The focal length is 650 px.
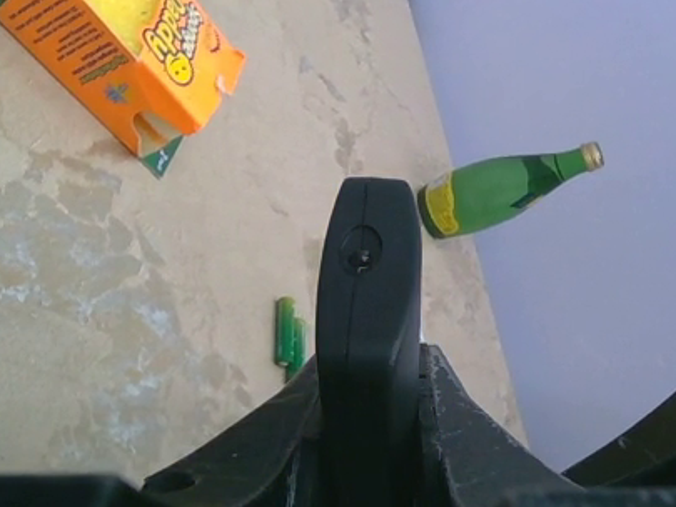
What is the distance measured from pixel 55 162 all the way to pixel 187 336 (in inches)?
4.03

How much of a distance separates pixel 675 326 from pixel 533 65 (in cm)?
37.2

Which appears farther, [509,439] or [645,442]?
[645,442]

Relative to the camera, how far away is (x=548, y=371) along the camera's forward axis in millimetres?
771

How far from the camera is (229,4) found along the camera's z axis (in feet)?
1.548

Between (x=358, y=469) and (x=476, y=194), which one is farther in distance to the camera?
(x=476, y=194)

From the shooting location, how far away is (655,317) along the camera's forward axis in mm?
713

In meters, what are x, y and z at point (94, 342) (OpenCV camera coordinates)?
(-0.104, 0.038, 0.294)

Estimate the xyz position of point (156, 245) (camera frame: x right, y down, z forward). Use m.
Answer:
(-0.091, -0.004, 0.342)

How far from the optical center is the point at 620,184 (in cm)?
74.8

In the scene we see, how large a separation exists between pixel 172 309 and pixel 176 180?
7.5cm

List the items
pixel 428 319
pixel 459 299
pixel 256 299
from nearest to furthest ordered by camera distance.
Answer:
pixel 256 299 < pixel 428 319 < pixel 459 299

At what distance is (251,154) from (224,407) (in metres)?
0.172

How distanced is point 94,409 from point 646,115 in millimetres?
694

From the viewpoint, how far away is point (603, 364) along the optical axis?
73.9cm

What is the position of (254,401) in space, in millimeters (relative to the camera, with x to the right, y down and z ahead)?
(-45, 82, 368)

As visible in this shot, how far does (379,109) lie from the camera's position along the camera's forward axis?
2.156 feet

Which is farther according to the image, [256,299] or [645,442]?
[256,299]

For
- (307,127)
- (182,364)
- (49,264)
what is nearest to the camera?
(49,264)

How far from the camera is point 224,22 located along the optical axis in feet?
1.511

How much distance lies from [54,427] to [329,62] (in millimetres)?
415

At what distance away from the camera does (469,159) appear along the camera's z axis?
0.851 m

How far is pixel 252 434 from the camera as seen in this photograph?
0.094 m
